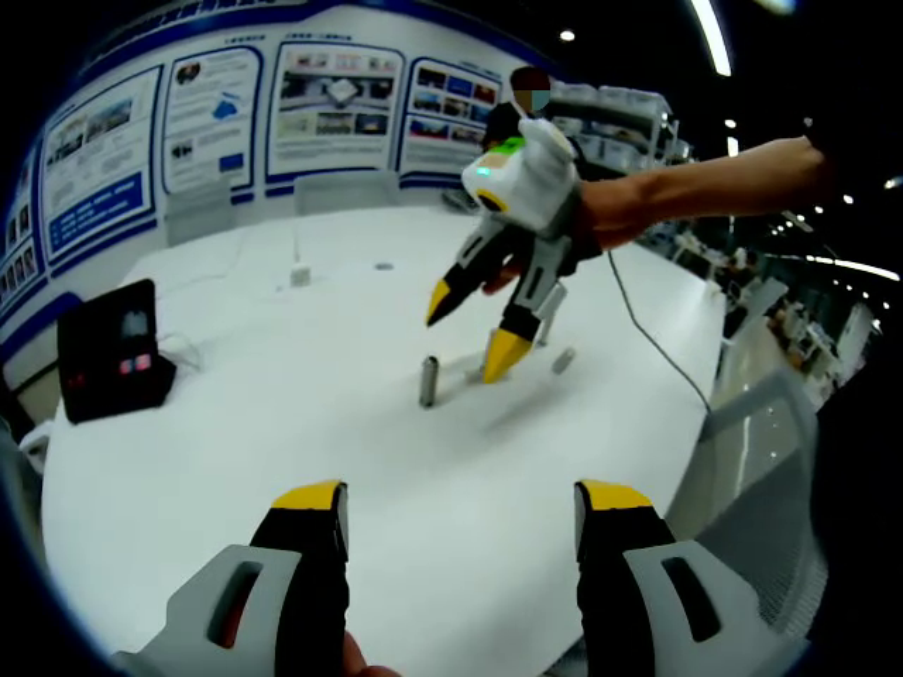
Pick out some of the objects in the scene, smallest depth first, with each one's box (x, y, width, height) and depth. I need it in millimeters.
- silver metal cylinder: [419, 355, 20, 53], 281 mm
- silver metal cylinder: [552, 347, 24, 28], 392 mm
- gray mesh chair: [293, 171, 108, 45], 917 mm
- white storage bin: [600, 138, 45, 35], 1895 mm
- blue white poster: [399, 58, 102, 120], 1910 mm
- white storage bin: [576, 134, 28, 28], 2029 mm
- white storage bin: [552, 116, 32, 21], 2098 mm

